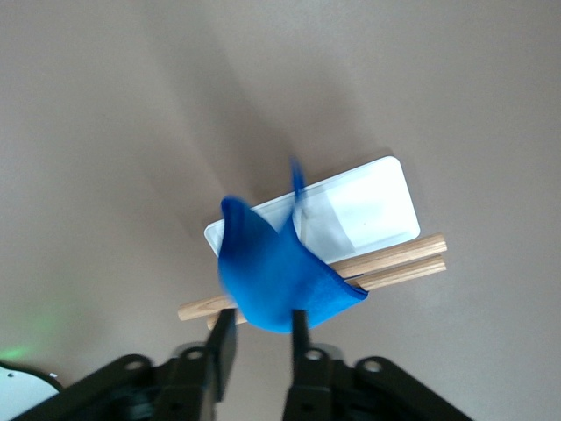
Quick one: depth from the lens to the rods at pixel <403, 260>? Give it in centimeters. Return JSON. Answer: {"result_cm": 27.2}
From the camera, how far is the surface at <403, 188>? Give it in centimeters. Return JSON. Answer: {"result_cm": 37.8}
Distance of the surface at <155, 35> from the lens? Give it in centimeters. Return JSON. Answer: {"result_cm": 33.3}
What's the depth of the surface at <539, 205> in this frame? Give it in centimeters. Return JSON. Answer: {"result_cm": 38.8}
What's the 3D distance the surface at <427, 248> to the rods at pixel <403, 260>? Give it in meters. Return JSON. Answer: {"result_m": 0.020}
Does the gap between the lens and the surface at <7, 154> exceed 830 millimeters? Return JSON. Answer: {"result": false}
